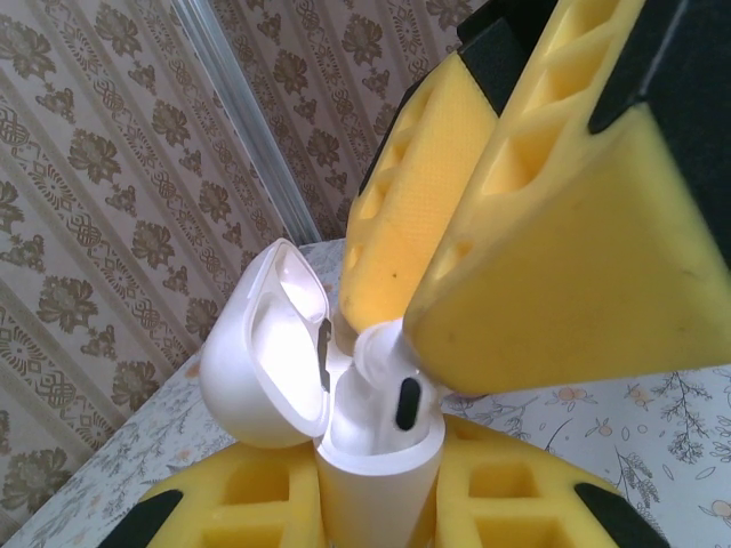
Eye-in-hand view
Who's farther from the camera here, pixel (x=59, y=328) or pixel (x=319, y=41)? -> pixel (x=319, y=41)
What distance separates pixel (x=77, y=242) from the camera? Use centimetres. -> approximately 54.8 centimeters
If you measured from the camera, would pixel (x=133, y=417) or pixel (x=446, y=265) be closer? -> pixel (x=446, y=265)
